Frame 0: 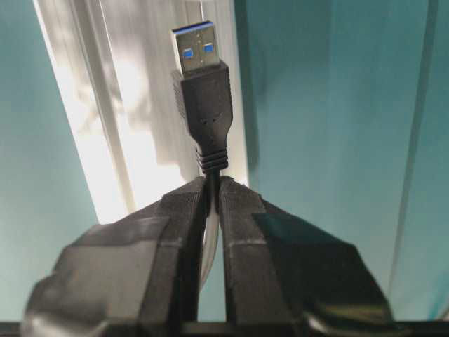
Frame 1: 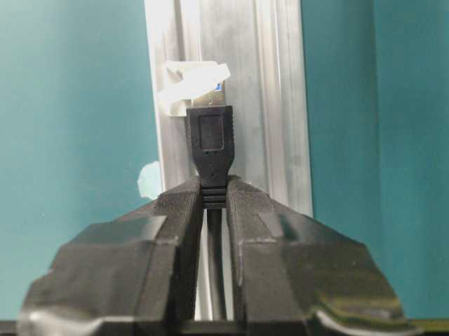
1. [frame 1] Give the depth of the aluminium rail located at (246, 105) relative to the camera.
Looks like 178 mm.
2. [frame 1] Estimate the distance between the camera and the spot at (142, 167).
Its depth is about 196 mm.
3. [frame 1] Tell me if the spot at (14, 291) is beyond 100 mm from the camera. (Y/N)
Y
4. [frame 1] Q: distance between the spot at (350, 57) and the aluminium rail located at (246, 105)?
Around 60 mm.
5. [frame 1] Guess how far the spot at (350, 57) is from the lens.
Its depth is about 203 mm.
